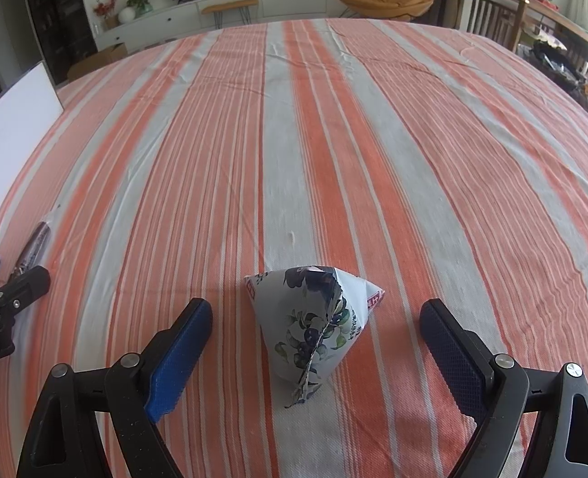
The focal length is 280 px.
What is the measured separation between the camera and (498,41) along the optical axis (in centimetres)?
110.1

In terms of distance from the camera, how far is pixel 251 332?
11.4 cm

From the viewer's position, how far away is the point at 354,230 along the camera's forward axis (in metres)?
0.139

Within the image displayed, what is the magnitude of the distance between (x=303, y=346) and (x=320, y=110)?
0.180 meters

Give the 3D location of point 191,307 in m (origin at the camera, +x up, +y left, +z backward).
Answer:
(-0.027, 0.041, -0.103)

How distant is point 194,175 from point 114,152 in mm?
103

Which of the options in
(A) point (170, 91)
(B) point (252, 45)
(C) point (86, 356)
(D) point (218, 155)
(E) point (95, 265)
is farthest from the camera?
(B) point (252, 45)

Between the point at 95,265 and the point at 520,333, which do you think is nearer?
the point at 520,333

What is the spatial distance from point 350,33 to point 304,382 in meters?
0.447

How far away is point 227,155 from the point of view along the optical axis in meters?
0.180

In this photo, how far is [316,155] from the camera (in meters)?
0.174

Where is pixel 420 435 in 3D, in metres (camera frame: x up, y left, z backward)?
(-0.079, -0.048, -0.082)

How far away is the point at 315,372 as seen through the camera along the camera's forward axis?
89mm

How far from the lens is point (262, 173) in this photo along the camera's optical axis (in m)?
0.167

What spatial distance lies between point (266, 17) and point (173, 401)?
2.780 metres

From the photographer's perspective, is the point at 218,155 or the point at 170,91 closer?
the point at 218,155

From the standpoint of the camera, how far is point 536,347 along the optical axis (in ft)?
0.300
